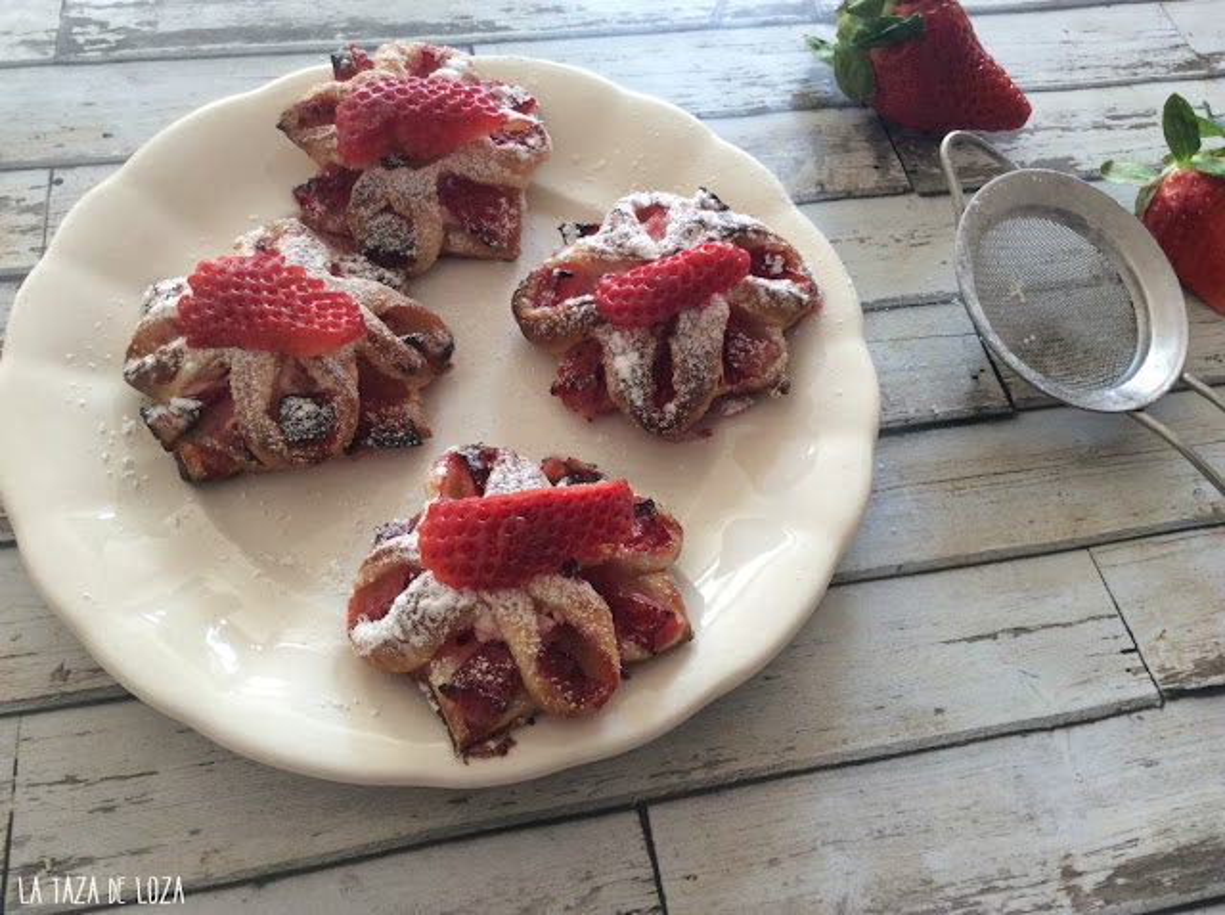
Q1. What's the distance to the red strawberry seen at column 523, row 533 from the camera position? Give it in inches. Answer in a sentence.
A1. From the lens, the red strawberry seen at column 523, row 533 is about 14.9 inches away.

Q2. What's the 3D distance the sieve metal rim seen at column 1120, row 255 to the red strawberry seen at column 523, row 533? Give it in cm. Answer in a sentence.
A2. The actual distance between the sieve metal rim seen at column 1120, row 255 and the red strawberry seen at column 523, row 533 is close to 20.9 centimeters.

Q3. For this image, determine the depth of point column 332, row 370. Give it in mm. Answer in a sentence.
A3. Along the camera's viewing axis, point column 332, row 370 is 413 millimeters out.

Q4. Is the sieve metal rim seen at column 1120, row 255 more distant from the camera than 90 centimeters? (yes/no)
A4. no

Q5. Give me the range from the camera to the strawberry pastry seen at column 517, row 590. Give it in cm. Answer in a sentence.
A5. Seen from the camera, the strawberry pastry seen at column 517, row 590 lies at a depth of 38.3 centimeters.

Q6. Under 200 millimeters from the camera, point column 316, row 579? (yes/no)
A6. no

